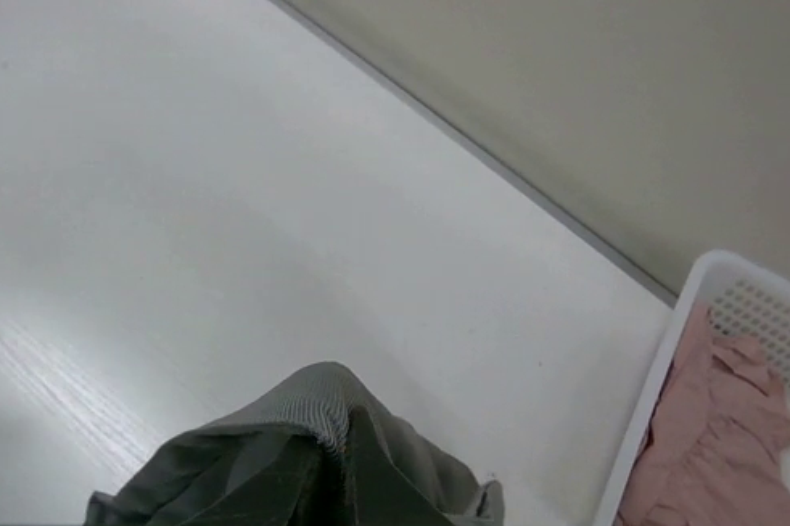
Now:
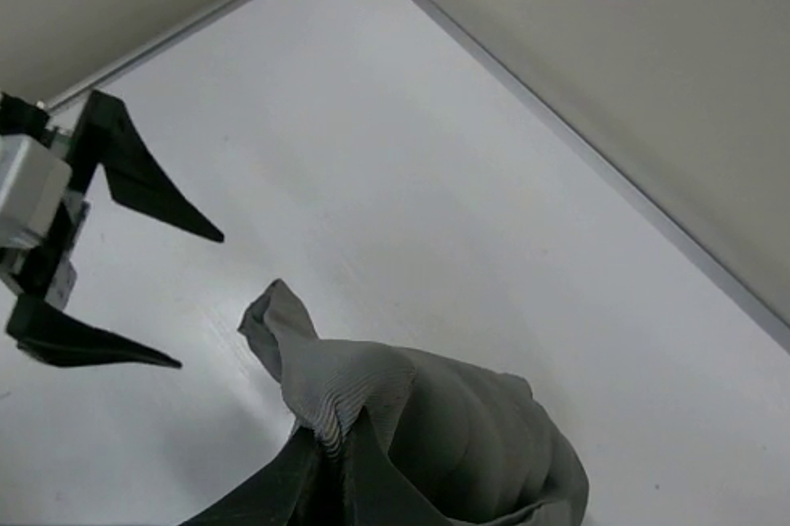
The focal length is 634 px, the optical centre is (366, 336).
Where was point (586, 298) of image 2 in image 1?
[386, 187]
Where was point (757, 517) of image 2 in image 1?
[549, 341]
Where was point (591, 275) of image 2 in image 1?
[387, 168]
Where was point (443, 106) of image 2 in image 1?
[230, 31]
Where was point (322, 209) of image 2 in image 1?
[125, 129]
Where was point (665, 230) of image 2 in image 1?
[441, 127]
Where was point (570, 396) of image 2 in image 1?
[387, 269]
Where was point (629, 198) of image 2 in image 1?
[408, 103]
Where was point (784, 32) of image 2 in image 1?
out of view
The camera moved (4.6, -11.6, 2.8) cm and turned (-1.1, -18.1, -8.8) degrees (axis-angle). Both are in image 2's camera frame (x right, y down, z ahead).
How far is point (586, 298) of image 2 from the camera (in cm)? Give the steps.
Match in image 1: (386, 187)
Lens distortion: small
Corrected for the turn = (386, 187) rotated by (1.1, 18.1, 8.8) degrees = (622, 185)
Disparity in y = 185 - 298 = -113 px
Pixels from centre = 185 - 336 = -151 px
Depth = (focal length * move down - pixels from centre * move ahead) / disparity = (634 * (-11.6) - (-151) * 2.8) / (-113) = (-7354.4 - (-422.8)) / (-113) = -6931.6 / (-113) = 61.3 cm
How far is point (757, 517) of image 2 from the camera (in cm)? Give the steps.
Match in image 1: (549, 341)
Lens distortion: small
Corrected for the turn = (549, 341) rotated by (1.1, 18.1, 8.8) degrees = (793, 378)
Disparity in y = 378 - 517 = -139 px
Pixels from centre = 378 - 336 = 42 px
Depth = (focal length * move down - pixels from centre * move ahead) / disparity = (634 * (-11.6) - 42 * 2.8) / (-139) = (-7354.4 - 117.6) / (-139) = -7472 / (-139) = 53.8 cm
